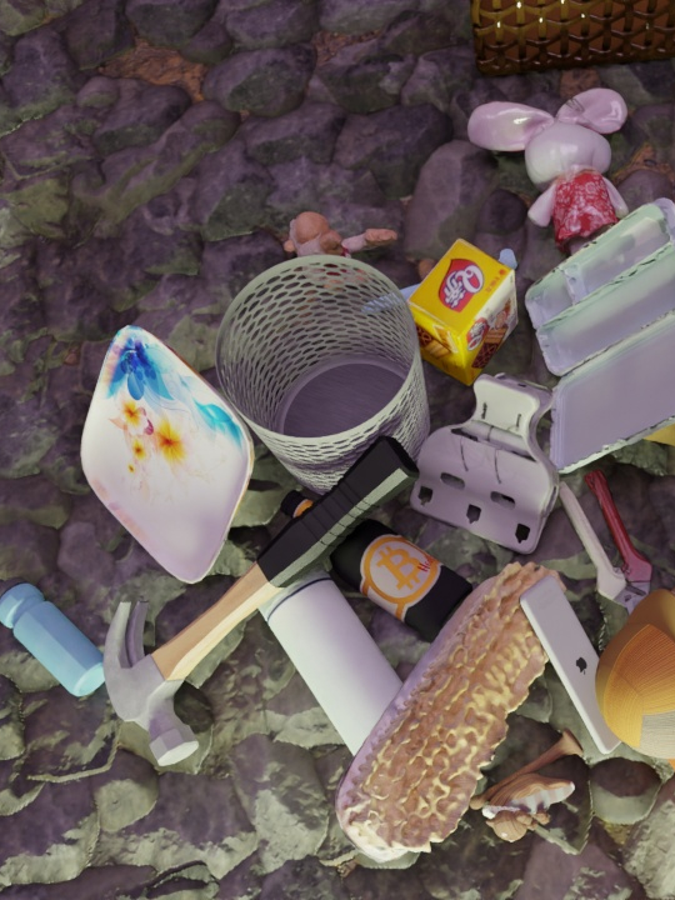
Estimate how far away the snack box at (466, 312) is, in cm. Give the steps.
Edge pixels: (464, 239), (464, 384)
Actual size parallel to the image plane ~ 13.1 cm
Size in pixels = 384 - 239 = 145 px
Focal length ~ 1150 px
Depth = focal length * actual size / size in pixels = 1150 * 13.1 / 145 = 103.9 cm
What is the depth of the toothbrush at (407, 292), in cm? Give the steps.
Edge pixels: (364, 305), (516, 259)
Actual size parallel to the image plane ~ 15.1 cm
Size in pixels = sqrt((516 - 364)**2 + (305 - 259)**2) = 159 px
Depth = focal length * actual size / size in pixels = 1150 * 15.1 / 159 = 109.2 cm
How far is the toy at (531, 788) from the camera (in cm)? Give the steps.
Edge pixels: (487, 823), (582, 753)
Actual size parallel to the image plane ~ 9.4 cm
Size in pixels = sqrt((582 - 487)**2 + (823 - 753)**2) = 118 px
Depth = focal length * actual size / size in pixels = 1150 * 9.4 / 118 = 91.6 cm
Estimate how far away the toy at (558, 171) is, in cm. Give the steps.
Edge pixels: (571, 97), (571, 253)
Actual size parallel to the image plane ~ 14.8 cm
Size in pixels = 253 - 97 = 156 px
Depth = focal length * actual size / size in pixels = 1150 * 14.8 / 156 = 109.1 cm
